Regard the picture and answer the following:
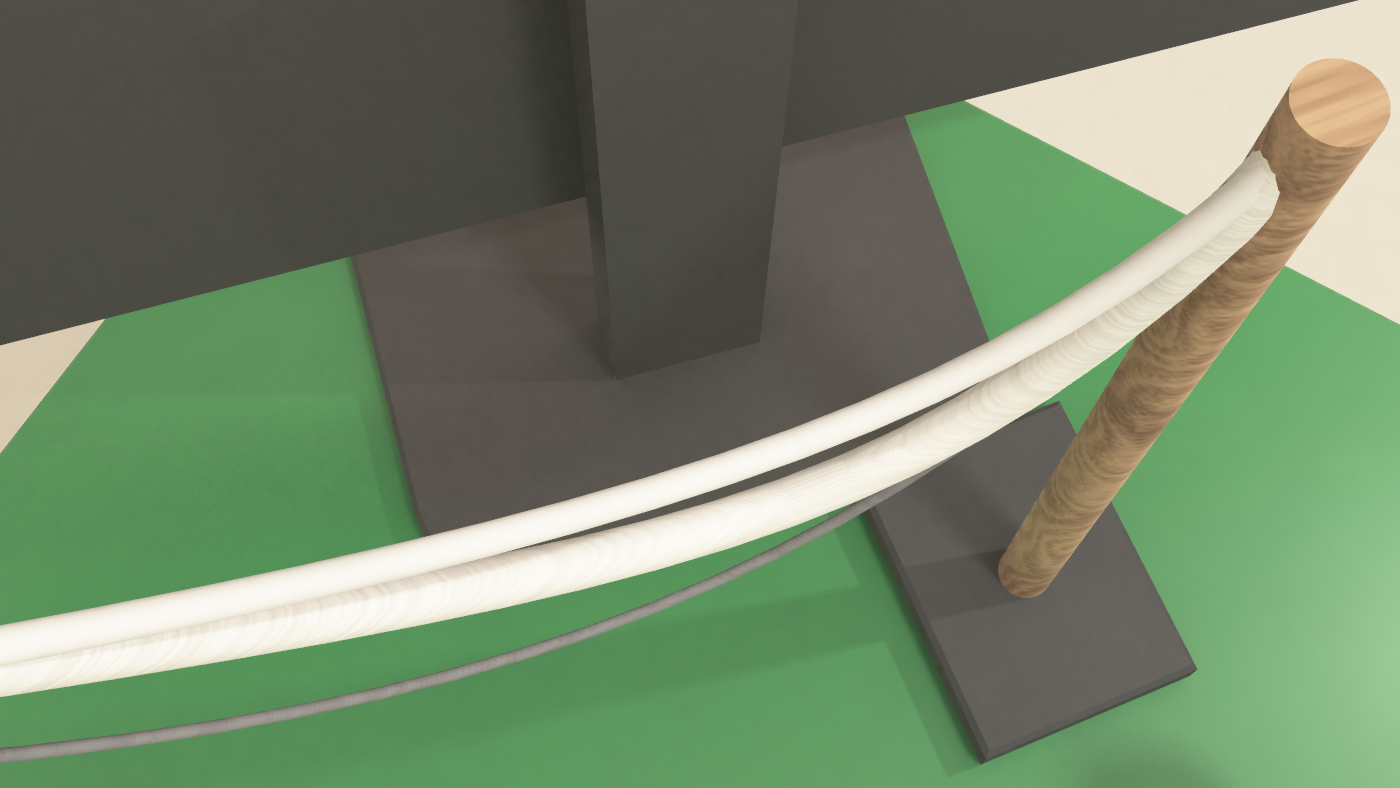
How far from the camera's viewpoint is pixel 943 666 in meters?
0.63

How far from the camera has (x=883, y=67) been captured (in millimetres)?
566

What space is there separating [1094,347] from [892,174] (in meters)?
0.30

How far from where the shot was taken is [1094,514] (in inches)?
21.55

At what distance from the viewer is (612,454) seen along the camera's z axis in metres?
0.66

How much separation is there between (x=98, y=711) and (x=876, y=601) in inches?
10.79

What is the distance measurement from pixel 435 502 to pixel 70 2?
26.6cm

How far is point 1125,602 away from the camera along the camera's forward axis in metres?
0.64

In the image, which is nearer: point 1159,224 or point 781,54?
point 781,54

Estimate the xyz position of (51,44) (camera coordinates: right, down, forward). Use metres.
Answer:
(-0.155, -0.084, 0.437)

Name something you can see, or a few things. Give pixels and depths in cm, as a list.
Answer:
- monitor (521, 120): 53.3 cm

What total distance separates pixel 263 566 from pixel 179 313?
0.11m

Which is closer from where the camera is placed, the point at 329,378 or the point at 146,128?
the point at 146,128

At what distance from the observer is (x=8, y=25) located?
1.399ft

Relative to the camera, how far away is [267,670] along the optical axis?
0.64 meters

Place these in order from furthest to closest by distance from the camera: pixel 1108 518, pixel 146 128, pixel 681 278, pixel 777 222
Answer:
pixel 777 222
pixel 1108 518
pixel 681 278
pixel 146 128

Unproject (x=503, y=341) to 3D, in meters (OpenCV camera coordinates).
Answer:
(-0.072, -0.019, 0.675)

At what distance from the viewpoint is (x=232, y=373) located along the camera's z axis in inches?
26.75
